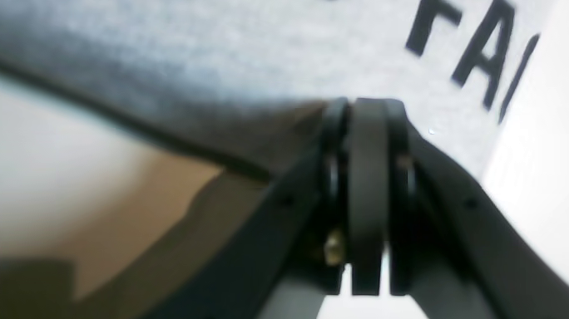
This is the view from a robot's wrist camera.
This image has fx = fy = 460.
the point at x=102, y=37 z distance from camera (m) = 0.13
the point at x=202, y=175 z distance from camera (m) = 0.14
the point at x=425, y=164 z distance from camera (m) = 0.09
